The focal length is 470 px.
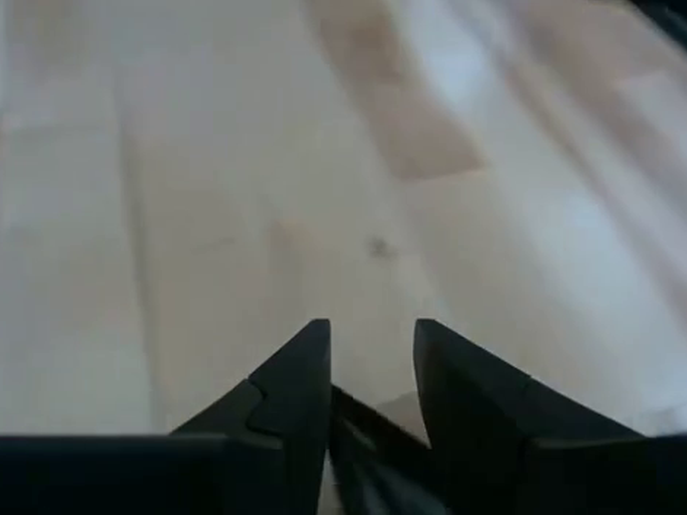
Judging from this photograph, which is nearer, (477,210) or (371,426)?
(371,426)

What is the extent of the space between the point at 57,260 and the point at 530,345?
0.151 metres

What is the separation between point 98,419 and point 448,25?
0.232 metres

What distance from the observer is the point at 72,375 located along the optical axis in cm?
12.9

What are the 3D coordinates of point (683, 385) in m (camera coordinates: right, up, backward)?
(0.103, -0.039, -0.145)

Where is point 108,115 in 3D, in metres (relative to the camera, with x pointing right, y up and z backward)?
(-0.093, 0.056, -0.185)

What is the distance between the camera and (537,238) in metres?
0.171

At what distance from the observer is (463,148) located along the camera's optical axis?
0.193 meters

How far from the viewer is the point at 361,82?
0.209 m

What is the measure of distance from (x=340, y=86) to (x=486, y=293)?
11.1 centimetres

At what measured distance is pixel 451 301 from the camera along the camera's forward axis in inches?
6.04

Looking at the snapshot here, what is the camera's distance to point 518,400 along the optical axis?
0.222ft

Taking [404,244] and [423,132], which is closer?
[404,244]

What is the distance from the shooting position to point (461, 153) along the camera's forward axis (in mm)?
191

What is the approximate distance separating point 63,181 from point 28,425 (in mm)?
85

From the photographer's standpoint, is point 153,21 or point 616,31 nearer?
point 153,21

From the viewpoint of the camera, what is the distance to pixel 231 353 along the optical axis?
137mm

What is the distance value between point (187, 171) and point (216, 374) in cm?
7.9

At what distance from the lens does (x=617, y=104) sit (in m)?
0.218

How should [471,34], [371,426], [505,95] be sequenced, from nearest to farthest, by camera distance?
[371,426]
[505,95]
[471,34]

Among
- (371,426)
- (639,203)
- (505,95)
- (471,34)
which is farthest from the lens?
(471,34)

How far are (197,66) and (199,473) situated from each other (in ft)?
0.673

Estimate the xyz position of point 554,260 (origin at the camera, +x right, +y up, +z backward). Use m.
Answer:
(0.074, -0.001, -0.166)
